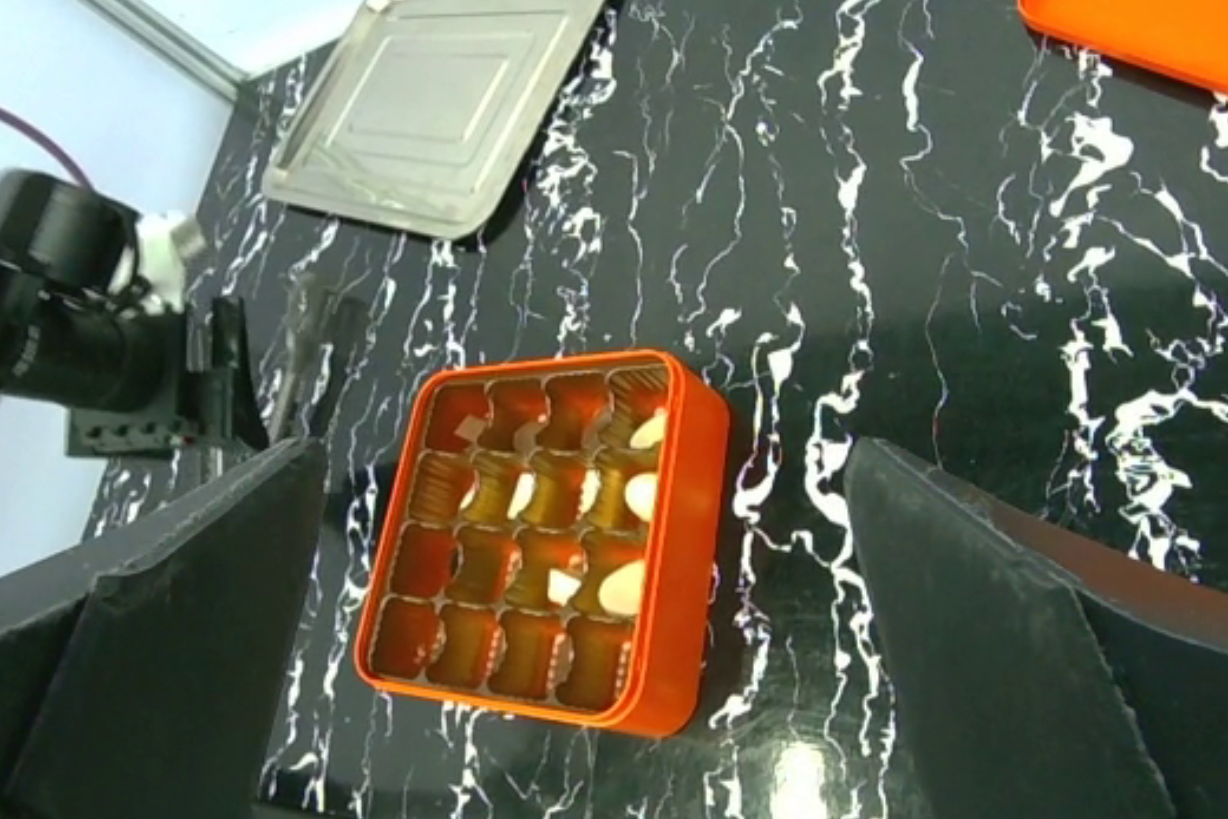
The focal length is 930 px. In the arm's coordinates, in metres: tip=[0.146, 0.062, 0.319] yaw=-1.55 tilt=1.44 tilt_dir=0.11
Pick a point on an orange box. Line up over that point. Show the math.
Orange box: pixel (518, 461)
Where the gripper would land: (1025, 718)
Error right in the picture ≈ -0.234 m
Error up in the picture ≈ 0.156 m
Picture right, in the arm's axes = (cos(yaw), sin(yaw)) = (cos(-1.55), sin(-1.55)) = (0.021, -1.000)
Picture up, in the arm's axes = (-sin(yaw), cos(yaw)) = (1.000, 0.021)
Move = error right × picture right + error up × picture up = -0.234 × (0.021, -1.000) + 0.156 × (1.000, 0.021) = (0.151, 0.237) m
Target = tip + move = (0.146, 0.062) + (0.151, 0.237) = (0.297, 0.299) m
Distance to move = √(0.151² + 0.237²) = 0.281 m
Already lined up (within 0.02 m)? 0.281 ≥ 0.02, so no
